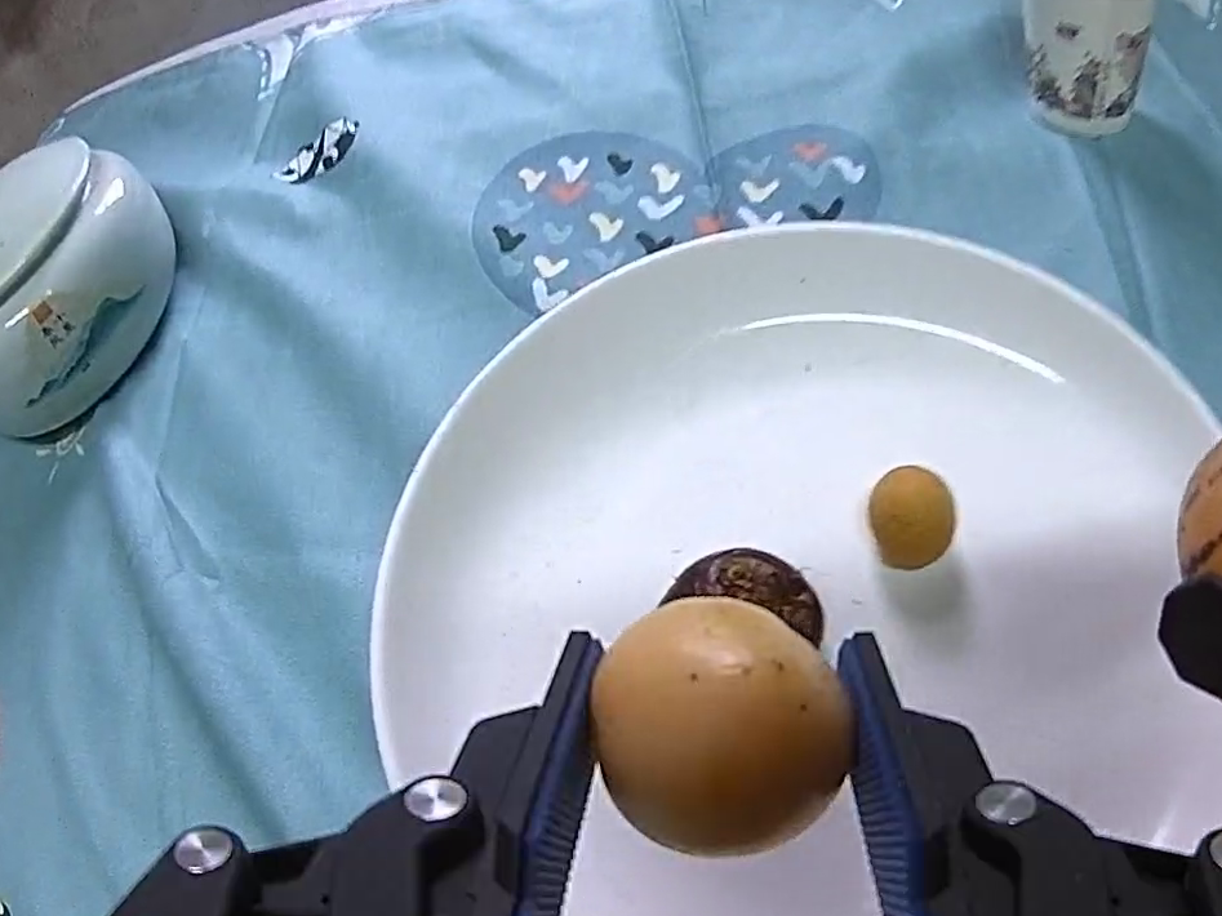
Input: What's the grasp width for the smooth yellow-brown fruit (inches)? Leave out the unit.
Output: 1.4
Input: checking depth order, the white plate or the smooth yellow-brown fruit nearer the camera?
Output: smooth yellow-brown fruit
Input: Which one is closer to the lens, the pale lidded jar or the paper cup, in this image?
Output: pale lidded jar
